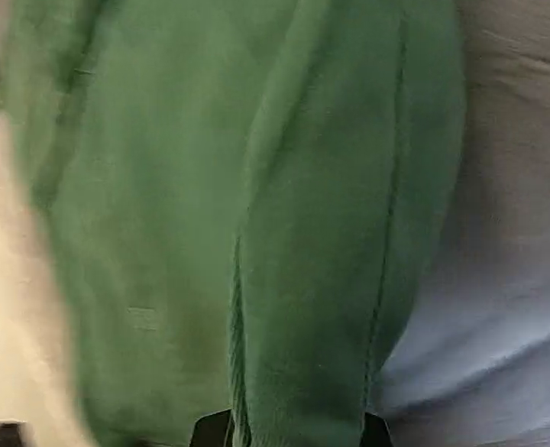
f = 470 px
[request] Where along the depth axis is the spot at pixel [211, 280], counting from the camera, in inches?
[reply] About 8.4 in.
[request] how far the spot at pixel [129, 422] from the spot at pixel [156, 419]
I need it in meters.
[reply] roughly 0.068 m
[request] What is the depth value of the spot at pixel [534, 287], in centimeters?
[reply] Depth: 12.0 cm.
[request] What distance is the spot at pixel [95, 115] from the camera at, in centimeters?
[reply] It's 35.3 cm away.
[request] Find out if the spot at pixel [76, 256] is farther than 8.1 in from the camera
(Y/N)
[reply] Y
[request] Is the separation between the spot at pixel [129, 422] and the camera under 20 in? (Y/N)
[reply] Y
